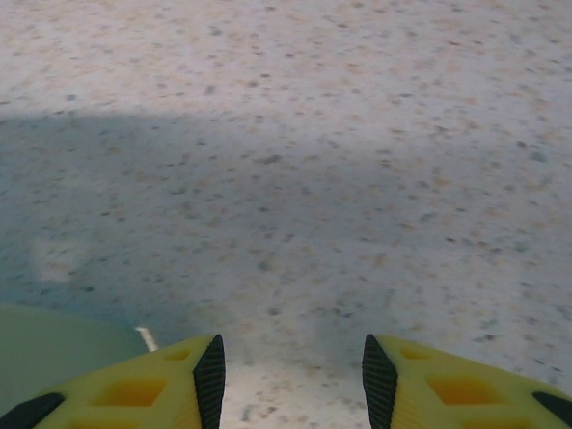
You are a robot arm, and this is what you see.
* **distance camera to the spot at pixel [468, 226]:** 13.7 cm
* **the spot at pixel [229, 261] distance from lens:** 14.8 cm
* **the spot at pixel [402, 7] distance from lens:** 16.7 cm
* **depth reading for the spot at pixel [85, 95]:** 18.3 cm
* **the spot at pixel [229, 261] ↔ the spot at pixel [213, 42] distance:** 10.5 cm
